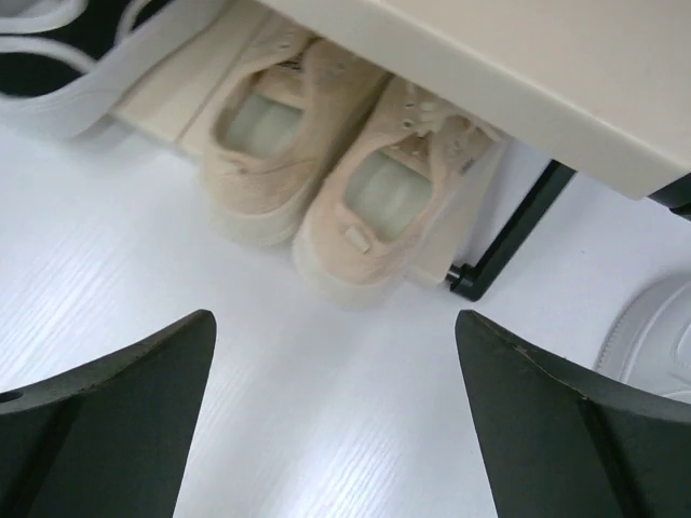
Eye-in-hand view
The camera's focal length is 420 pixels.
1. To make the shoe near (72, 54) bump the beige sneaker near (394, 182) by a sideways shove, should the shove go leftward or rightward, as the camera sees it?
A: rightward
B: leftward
A
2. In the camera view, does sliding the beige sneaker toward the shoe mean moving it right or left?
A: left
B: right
A
